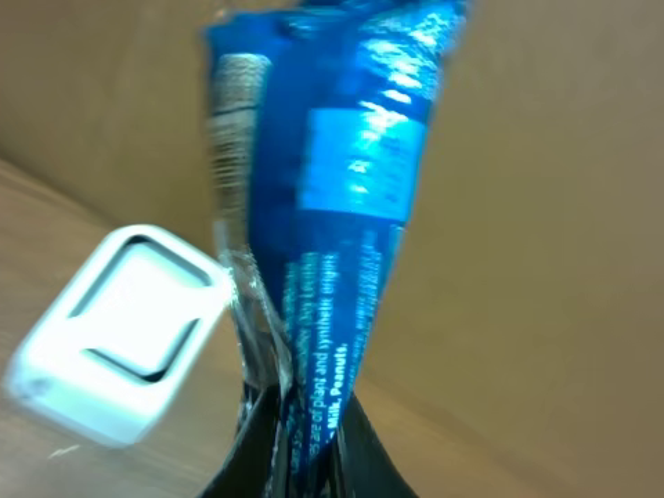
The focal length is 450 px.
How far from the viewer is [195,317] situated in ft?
0.977

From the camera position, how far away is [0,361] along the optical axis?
0.289m

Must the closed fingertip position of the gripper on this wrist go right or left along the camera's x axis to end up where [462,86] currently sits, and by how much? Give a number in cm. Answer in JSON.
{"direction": "right", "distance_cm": 7.9}

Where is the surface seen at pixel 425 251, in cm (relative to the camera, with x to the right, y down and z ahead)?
(7.0, 0.1, 34.1)

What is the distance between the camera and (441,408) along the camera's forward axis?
476 mm

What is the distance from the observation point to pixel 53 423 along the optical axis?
28.7cm

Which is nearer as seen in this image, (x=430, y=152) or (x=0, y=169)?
(x=430, y=152)

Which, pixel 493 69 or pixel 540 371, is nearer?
pixel 493 69

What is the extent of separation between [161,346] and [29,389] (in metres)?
0.086

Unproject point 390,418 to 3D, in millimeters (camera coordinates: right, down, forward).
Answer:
(57, 166, 444)

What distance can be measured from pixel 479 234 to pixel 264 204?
0.278m

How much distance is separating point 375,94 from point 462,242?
0.918 feet

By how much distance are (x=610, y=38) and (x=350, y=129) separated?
0.752 feet

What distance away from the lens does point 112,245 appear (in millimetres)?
289

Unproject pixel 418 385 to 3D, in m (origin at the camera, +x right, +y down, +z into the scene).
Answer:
(0.086, 0.137, 0.457)

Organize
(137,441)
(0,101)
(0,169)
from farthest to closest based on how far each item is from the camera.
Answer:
(0,169) > (0,101) > (137,441)

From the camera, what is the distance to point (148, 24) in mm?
271

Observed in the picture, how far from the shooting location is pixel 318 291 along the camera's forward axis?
0.218 ft

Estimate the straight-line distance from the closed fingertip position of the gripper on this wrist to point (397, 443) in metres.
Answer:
0.375

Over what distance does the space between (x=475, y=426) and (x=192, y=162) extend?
39.1 cm

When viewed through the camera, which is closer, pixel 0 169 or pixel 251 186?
pixel 251 186

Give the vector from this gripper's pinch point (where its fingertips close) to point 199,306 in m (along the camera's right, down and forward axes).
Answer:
(-0.085, 0.005, 0.207)

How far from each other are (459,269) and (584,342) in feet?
0.401

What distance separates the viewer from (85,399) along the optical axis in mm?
259

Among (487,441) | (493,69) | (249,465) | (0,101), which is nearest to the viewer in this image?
(249,465)

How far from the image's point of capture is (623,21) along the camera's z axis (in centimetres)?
22.2

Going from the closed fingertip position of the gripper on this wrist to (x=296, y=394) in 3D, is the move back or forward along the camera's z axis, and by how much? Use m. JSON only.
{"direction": "back", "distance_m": 0.026}
